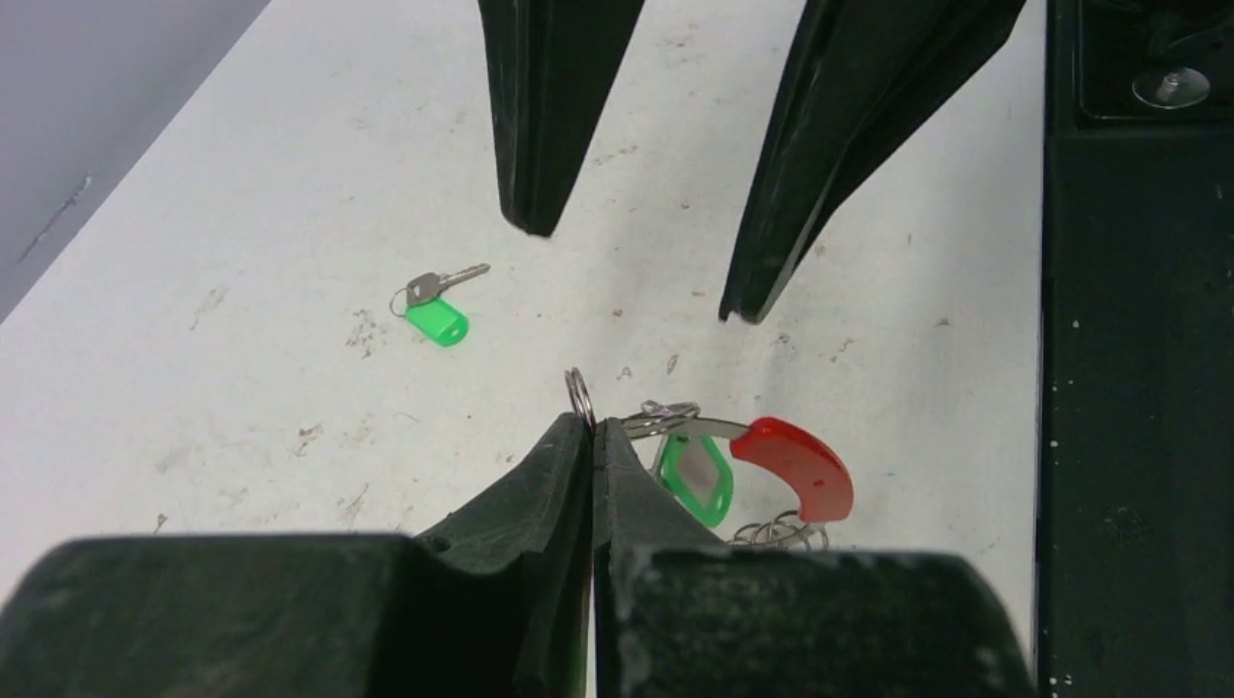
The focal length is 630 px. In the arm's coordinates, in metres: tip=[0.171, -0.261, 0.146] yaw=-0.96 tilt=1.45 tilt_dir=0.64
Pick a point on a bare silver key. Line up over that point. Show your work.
Bare silver key: at (425, 287)
Going straight down, the gripper lands at: (687, 566)
Error right in the picture ≈ -0.151 m
Error up in the picture ≈ 0.173 m
Picture right, in the arm's axes = (cos(yaw), sin(yaw)) = (cos(-0.96), sin(-0.96)) = (0.574, -0.819)
Picture up, in the arm's axes = (-sin(yaw), cos(yaw)) = (0.819, 0.574)
Move = error right × picture right + error up × picture up = -0.151 × (0.574, -0.819) + 0.173 × (0.819, 0.574) = (0.055, 0.223) m
Target = tip + move = (0.171, -0.261) + (0.055, 0.223) = (0.226, -0.038) m
Distance to move = √(0.055² + 0.223²) = 0.230 m
Lined up before moving (within 0.02 m)? 0.230 ≥ 0.02, so no
